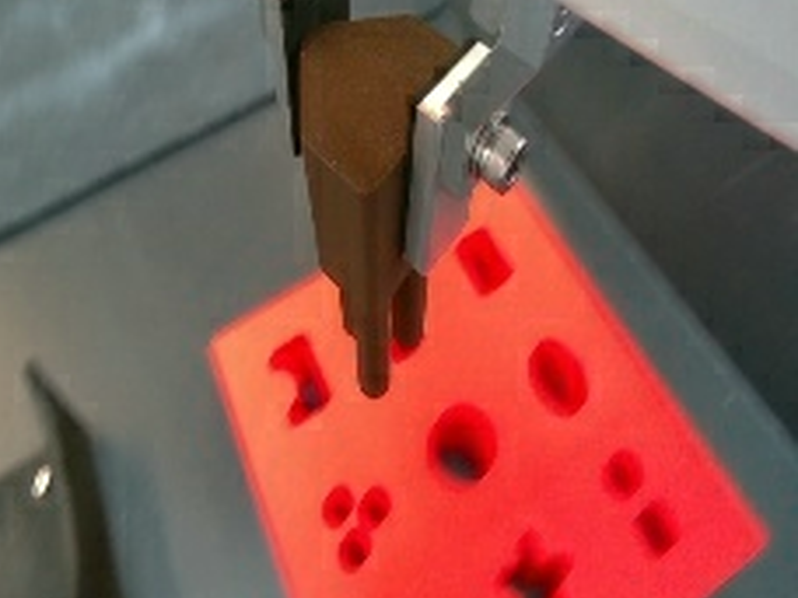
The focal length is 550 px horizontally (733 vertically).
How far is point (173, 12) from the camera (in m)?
0.477
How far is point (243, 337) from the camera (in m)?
0.349
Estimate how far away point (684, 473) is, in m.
0.293
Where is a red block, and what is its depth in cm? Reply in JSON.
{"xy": [484, 543], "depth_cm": 28.4}
